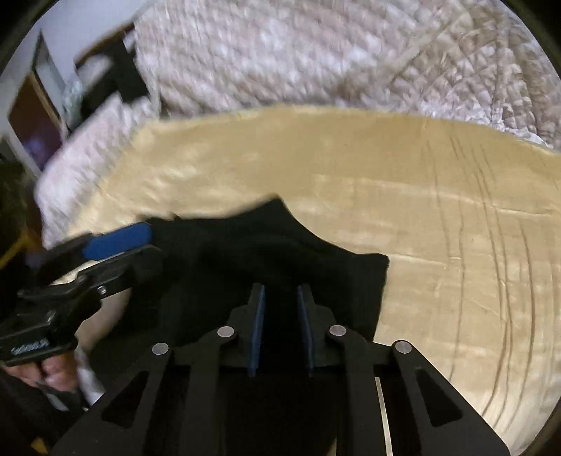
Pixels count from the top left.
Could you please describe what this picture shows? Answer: A black gripper reaches toward a dark folded cloth on a shiny gold-coloured sheet, with pale patterned bedding behind it.
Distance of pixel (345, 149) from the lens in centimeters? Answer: 22.4 centimetres
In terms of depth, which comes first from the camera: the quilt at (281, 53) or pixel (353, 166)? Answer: pixel (353, 166)
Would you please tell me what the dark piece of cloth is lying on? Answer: The dark cloth is lying on a shiny gold-coloured sheet.
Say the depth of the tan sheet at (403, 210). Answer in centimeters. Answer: 15.7 centimetres
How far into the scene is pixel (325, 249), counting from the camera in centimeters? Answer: 13.6 centimetres
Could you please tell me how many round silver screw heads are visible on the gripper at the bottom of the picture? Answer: There are four round silver screw heads visible on the gripper.
